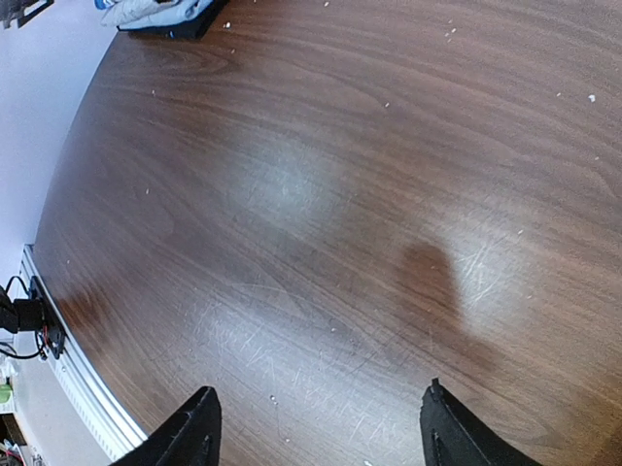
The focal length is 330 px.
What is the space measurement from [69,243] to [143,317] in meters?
0.25

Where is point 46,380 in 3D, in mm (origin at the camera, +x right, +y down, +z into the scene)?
(-553, 305, 468)

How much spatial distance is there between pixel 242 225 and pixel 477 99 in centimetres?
23.6

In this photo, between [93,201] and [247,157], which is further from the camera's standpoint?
[93,201]

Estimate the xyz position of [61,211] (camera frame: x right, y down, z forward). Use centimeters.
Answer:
(-47.1, -3.7, 48.5)

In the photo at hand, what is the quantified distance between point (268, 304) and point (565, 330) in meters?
0.24

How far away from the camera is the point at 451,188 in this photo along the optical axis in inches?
9.17

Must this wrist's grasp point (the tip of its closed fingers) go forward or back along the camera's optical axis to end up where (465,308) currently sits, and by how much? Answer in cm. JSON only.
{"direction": "forward", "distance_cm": 12.6}

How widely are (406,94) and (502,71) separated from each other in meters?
0.09

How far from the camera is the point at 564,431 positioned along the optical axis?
169 mm

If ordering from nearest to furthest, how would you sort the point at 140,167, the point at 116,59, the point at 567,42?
the point at 567,42 < the point at 140,167 < the point at 116,59

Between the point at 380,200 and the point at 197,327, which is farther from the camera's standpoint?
the point at 197,327

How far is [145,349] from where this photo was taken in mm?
344

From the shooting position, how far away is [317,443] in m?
0.25

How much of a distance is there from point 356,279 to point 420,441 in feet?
0.47

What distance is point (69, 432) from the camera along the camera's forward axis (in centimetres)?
42.1

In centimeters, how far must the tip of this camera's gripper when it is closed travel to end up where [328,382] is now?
17.5

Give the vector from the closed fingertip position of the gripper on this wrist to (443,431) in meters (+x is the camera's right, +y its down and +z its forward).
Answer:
(0.033, 0.000, -0.019)

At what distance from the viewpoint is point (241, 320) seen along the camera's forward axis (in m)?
0.29

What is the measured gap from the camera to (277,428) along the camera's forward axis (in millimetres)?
264

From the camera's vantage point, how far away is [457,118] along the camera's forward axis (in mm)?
236

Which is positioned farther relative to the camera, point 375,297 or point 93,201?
point 93,201

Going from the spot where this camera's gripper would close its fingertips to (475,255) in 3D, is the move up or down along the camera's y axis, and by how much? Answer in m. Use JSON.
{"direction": "up", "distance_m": 0.037}

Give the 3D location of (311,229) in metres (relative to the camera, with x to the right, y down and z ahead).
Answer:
(-0.004, -0.001, 0.275)

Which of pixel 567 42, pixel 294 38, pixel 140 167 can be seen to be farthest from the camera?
pixel 140 167

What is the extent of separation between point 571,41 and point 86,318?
690 millimetres

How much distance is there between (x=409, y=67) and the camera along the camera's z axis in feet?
0.84
